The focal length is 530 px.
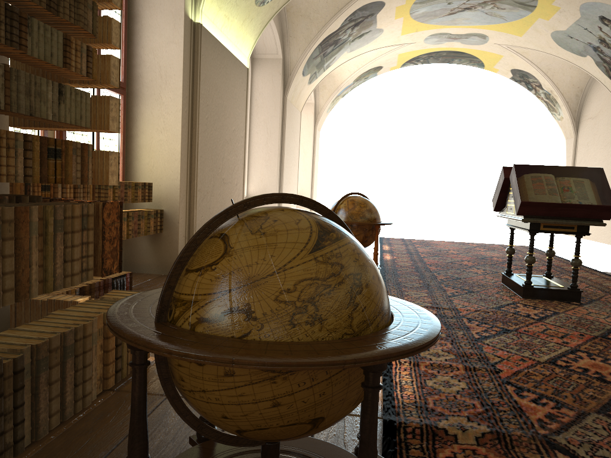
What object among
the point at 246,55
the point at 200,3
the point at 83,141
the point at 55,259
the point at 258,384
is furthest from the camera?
the point at 246,55

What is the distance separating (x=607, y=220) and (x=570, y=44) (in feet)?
20.7

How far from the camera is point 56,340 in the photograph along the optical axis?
299 cm

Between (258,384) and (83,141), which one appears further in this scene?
(83,141)

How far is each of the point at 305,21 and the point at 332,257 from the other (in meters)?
14.5

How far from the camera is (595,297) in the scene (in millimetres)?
8056

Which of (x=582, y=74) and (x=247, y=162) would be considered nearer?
(x=247, y=162)

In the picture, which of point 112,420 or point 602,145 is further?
point 602,145

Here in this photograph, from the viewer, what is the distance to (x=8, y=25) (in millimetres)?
2937

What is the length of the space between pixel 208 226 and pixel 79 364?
1860 mm

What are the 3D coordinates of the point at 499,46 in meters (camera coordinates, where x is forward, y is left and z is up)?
(20.55, -7.52, 7.49)

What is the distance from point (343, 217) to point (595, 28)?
1239cm

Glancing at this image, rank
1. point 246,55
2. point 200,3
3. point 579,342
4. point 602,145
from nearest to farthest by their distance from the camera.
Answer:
point 579,342 < point 200,3 < point 246,55 < point 602,145

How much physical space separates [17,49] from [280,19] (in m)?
13.0

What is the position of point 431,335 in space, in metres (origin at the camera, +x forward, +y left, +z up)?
(1.82, -0.44, -0.33)

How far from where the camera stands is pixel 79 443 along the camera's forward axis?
9.58 feet

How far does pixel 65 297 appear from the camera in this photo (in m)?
4.67

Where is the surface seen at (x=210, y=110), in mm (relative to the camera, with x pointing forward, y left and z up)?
(9146, 1635, 2231)

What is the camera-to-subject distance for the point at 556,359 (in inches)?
188

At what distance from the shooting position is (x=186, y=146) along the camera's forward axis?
8346 millimetres

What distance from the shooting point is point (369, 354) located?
5.17ft

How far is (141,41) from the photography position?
806 centimetres

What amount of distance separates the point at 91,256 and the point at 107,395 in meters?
1.03
